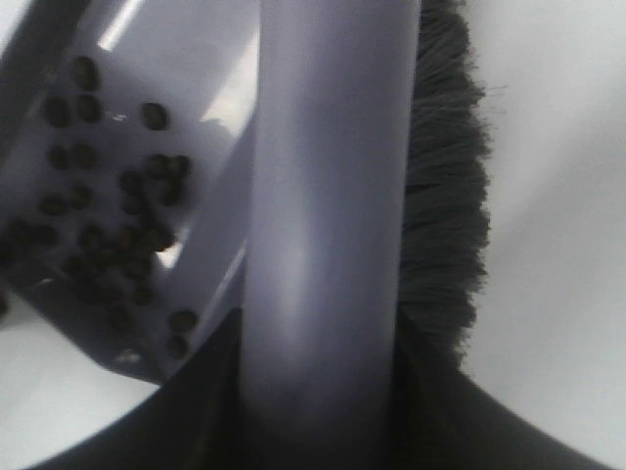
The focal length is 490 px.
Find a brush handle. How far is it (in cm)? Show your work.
Position in the image: (337, 59)
Edges: (250, 228), (399, 237)
Size in pixels = √((399 − 250)² + (237 − 228)²) = 149 px
Actual size ≈ 2.9 cm
Distance = focal length × actual size ÷ size in pixels = 490 × 2.9 ÷ 149 = 9.5 cm
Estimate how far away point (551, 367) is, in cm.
16.3
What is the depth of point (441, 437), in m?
0.069
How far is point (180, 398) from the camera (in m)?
0.078
